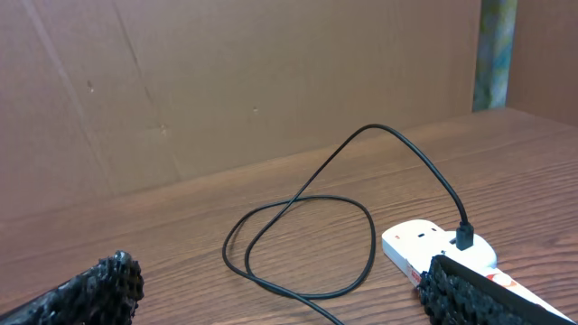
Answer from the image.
Q1. Please report the distance between the lens and the point at <370, 45>. I need it in mm.
A1. 585

Q2. Work out how far the point at <422, 45> is from the camera's viewpoint. I need it in mm.
A2. 596

Q3. Can you tell if the point at <495, 145> is closer to the camera than the point at <230, 162>?
A3. yes

Q4. How far away from the viewer does the point at <187, 120> sit (mm)?
A4. 600

Q5. How far off is the point at <118, 68> from whoever took this picture (mm)?
A5. 549

Q6. how far is it the point at <422, 45> to the point at <21, 180>
I need it in mm.
A6. 875

Q7. How far is the point at <21, 180> from where the picture was taken (mm)?
A7. 603

